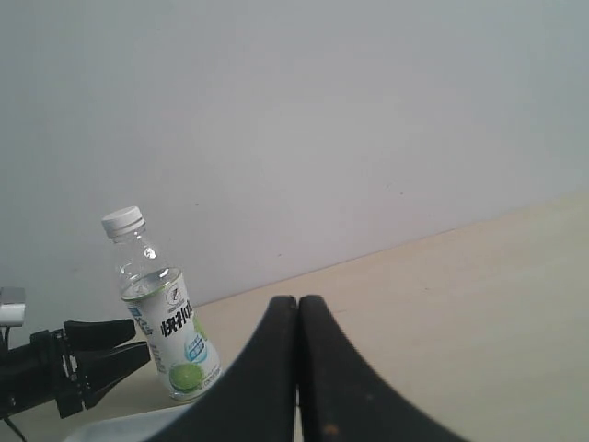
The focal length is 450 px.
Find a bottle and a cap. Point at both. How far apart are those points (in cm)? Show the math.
Bottle: at (166, 322), depth ≈ 47.0 cm
Cap: at (122, 222), depth ≈ 44.4 cm
Gap across the image ≈ 11.0 cm
Depth gap = 47.0 - 44.4 = 2.6 cm
Total distance = √(gap across the image² + depth gap²) = √(11.0² + 2.6²) = 11.3 cm
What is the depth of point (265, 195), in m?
0.67
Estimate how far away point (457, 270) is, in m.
0.58
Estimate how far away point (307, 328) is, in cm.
9.7
